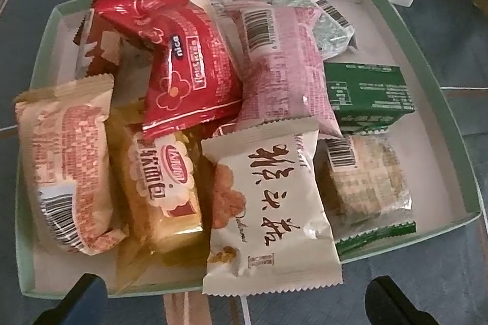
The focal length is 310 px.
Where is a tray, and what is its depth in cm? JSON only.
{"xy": [426, 137], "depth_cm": 20.6}
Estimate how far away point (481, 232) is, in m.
0.185
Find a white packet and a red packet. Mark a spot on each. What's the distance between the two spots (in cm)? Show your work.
White packet: at (271, 234), depth ≈ 14.2 cm
Red packet: at (195, 85), depth ≈ 15.2 cm
Offset in the image plane ≈ 8.2 cm
Depth offset = 15.2 − 14.2 = 1.0 cm
Distance = √(offset in the image plane² + depth offset²) = √(8.2² + 1.0²) = 8.3 cm
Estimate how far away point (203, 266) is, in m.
0.159
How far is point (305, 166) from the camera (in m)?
0.150
